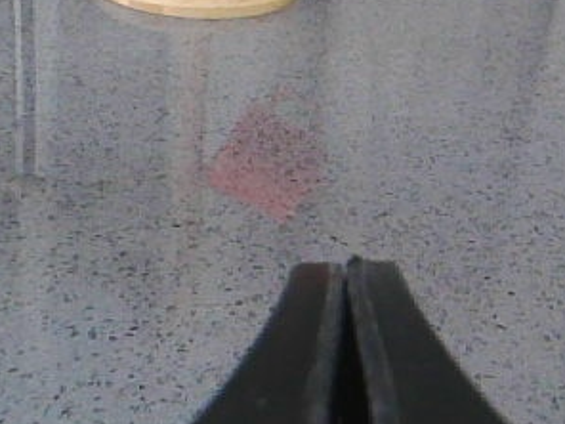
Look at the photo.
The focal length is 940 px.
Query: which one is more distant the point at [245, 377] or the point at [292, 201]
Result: The point at [292, 201].
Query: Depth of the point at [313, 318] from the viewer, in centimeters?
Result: 9.8 cm.
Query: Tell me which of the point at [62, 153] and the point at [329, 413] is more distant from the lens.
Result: The point at [62, 153].
